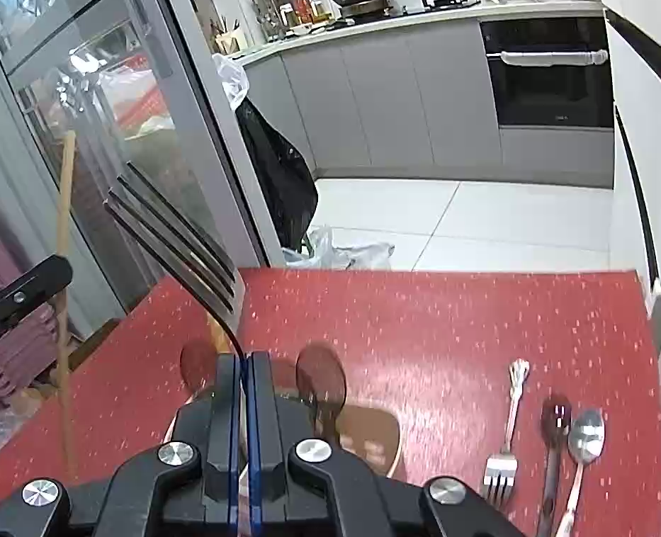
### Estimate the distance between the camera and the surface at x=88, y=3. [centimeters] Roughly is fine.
52 centimeters

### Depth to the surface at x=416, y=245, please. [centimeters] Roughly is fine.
165 centimeters

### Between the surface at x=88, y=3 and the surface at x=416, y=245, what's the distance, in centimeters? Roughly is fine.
136 centimeters

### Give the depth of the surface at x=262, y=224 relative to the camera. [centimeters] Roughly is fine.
71 centimeters

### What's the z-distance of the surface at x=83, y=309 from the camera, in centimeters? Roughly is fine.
119 centimeters

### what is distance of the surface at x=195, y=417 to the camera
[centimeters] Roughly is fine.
9 centimeters

